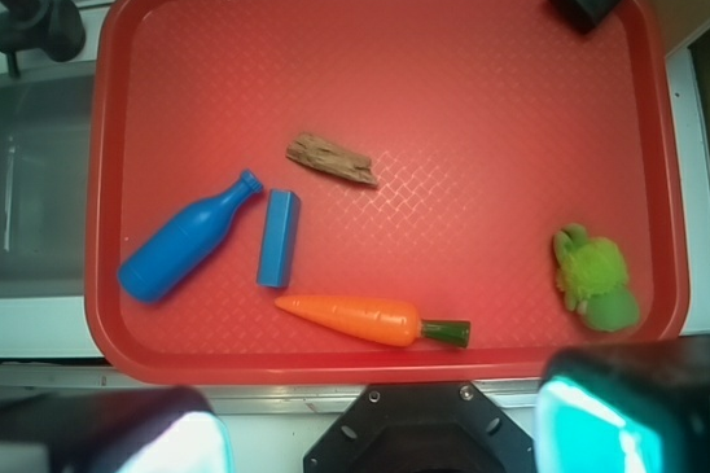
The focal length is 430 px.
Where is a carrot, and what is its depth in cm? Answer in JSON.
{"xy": [367, 319], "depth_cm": 27.6}
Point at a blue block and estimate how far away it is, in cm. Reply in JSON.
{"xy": [277, 237], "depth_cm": 27.4}
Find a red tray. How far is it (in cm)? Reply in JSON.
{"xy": [512, 61], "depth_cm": 31.7}
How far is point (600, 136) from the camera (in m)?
0.31
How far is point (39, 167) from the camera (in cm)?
31.4
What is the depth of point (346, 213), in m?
0.30
